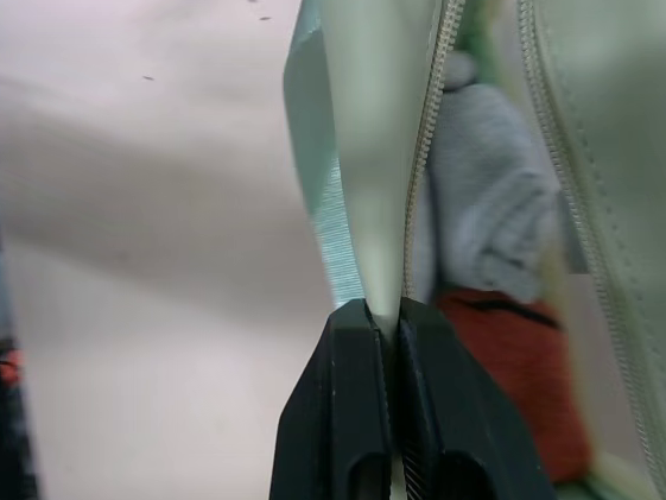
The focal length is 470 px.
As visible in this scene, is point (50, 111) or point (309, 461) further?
point (50, 111)

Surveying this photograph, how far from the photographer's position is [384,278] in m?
0.083

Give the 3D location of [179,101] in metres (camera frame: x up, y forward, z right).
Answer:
(0.089, 0.280, -0.092)

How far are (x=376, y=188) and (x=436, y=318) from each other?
25 millimetres

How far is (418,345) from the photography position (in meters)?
0.073

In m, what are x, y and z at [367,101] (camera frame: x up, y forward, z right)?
(0.027, 0.085, 0.006)

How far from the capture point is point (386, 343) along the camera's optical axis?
82 mm

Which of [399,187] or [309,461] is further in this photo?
[399,187]

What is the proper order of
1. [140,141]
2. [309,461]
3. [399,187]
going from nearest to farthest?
[309,461] < [399,187] < [140,141]

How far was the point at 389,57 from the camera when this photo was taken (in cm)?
8.6

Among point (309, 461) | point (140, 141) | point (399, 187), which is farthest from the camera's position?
point (140, 141)

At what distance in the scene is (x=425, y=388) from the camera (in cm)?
6.7

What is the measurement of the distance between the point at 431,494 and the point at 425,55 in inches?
2.97

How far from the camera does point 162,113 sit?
0.917ft

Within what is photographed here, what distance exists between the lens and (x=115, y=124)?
281 mm

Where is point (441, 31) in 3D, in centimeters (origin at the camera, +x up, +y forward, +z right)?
(4.3, 9.2, 2.1)

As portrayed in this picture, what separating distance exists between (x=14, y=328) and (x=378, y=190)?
0.890 feet

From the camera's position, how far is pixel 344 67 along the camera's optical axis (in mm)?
86

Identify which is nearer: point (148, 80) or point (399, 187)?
point (399, 187)

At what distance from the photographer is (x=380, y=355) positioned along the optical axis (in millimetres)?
71

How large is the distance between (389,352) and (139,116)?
0.255 m
